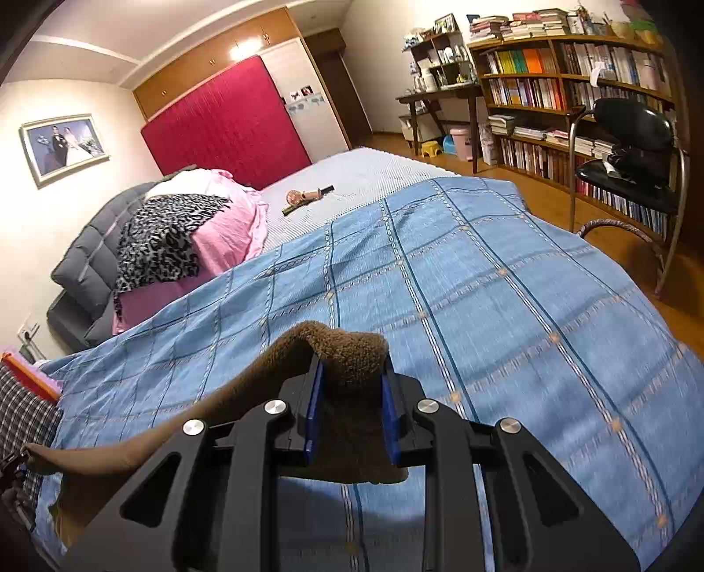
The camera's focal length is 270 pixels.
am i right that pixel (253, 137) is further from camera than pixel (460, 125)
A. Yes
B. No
A
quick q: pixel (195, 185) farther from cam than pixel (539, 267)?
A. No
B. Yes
B
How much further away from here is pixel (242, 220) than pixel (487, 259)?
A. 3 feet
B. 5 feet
A
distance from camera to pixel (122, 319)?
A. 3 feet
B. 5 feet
A
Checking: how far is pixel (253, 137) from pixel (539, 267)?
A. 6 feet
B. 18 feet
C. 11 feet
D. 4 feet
C
